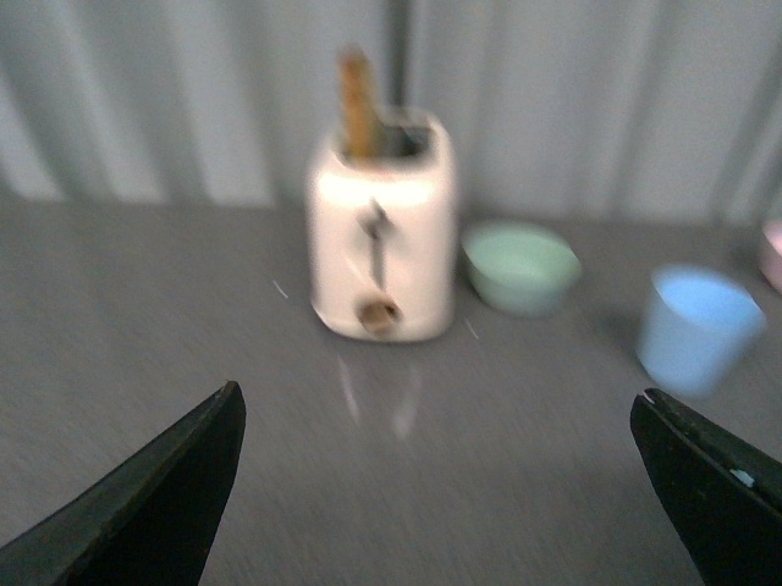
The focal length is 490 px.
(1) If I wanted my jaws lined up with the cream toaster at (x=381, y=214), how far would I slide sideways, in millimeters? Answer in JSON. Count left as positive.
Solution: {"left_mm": 15}
